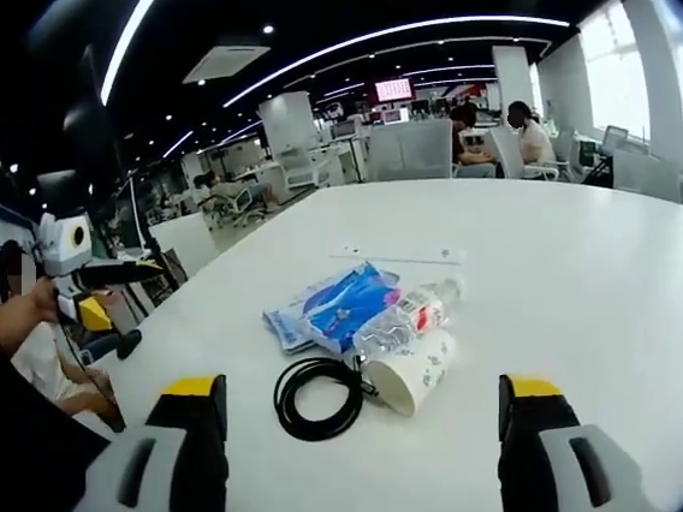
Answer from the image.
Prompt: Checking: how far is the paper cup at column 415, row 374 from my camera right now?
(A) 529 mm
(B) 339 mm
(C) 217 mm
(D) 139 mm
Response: (C)

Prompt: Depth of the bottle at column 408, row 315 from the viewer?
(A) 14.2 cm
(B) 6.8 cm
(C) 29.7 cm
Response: (C)

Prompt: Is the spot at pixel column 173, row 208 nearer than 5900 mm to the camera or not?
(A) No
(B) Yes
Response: (B)

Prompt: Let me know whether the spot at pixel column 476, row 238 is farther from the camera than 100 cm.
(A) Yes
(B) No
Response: (B)

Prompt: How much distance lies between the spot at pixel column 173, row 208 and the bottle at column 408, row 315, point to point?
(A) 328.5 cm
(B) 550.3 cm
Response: (B)

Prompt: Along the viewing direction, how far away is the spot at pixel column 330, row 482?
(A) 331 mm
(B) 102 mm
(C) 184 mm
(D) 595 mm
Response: (C)

